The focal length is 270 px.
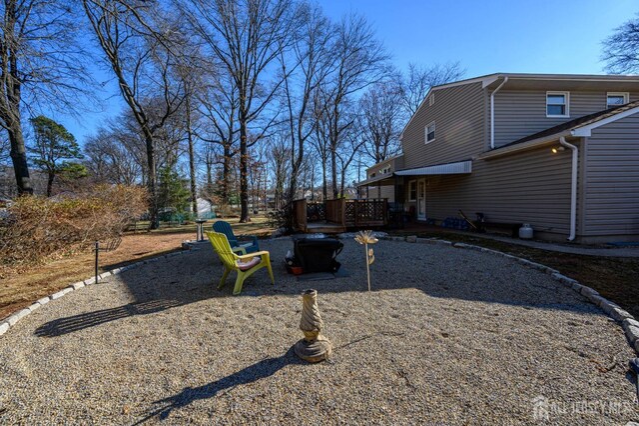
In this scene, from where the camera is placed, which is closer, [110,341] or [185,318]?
[110,341]

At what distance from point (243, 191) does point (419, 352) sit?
15.6m

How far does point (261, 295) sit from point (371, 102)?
25495mm

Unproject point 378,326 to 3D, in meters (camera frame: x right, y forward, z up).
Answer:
(0.60, 2.72, -1.15)

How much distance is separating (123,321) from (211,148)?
2724cm

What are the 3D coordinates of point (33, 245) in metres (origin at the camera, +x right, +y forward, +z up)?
(-6.22, 5.81, -0.71)

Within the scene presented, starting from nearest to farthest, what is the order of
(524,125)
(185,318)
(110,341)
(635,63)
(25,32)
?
(110,341) < (185,318) < (25,32) < (524,125) < (635,63)

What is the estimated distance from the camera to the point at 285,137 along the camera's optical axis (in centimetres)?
2714

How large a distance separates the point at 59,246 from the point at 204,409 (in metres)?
7.52

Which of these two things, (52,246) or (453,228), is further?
(453,228)

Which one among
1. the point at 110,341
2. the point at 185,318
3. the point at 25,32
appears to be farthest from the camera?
the point at 25,32

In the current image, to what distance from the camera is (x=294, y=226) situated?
9.88 metres

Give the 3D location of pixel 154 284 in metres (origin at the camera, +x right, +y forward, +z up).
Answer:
(-2.68, 4.33, -1.16)

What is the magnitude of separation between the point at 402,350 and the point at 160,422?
1784mm

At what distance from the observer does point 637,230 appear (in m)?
6.65

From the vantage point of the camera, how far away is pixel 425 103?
43.2 feet

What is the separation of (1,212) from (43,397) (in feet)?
21.1

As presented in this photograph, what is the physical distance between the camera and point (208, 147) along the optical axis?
2756 cm

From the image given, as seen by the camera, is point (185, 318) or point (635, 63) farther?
point (635, 63)

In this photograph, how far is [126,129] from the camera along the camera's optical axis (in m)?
23.9

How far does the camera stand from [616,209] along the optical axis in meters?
6.55

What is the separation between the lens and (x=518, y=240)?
24.5 feet

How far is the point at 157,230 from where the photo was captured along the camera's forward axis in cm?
1263
